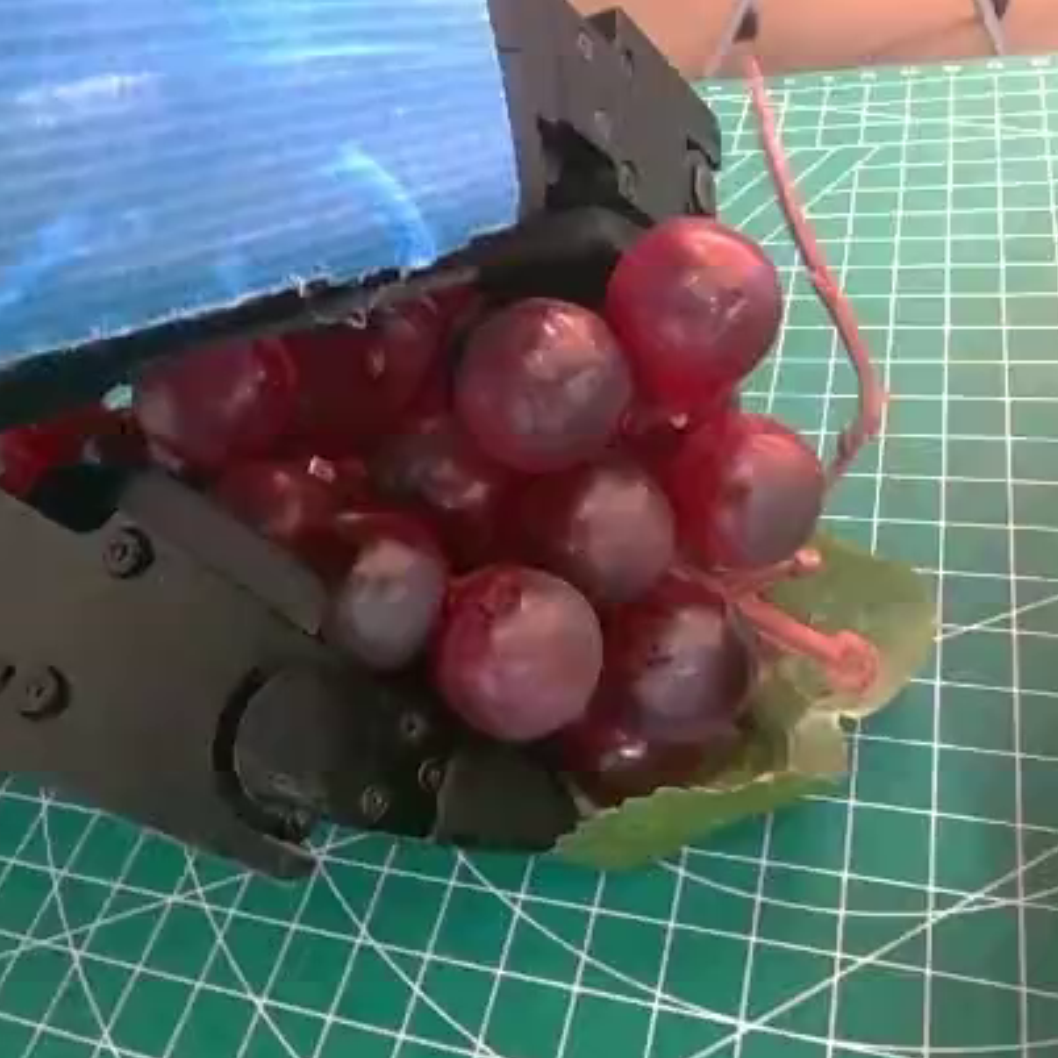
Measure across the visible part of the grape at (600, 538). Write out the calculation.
Actual size ~ 1.5 cm
Opposite edges: (580, 470), (620, 601)
Size in the image = sqrt((620 - 580)**2 + (601 - 470)**2) = 137 px
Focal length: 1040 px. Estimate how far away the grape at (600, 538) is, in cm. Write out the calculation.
Distance = focal length * actual size / size in the image = 1040 * 1.5 / 137 = 11.4 cm
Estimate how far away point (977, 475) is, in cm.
16.0
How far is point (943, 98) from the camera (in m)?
0.245
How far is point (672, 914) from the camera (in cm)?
12.3
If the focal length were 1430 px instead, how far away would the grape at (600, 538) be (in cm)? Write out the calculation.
Distance = focal length * actual size / size in the image = 1430 * 1.5 / 137 = 15.7 cm
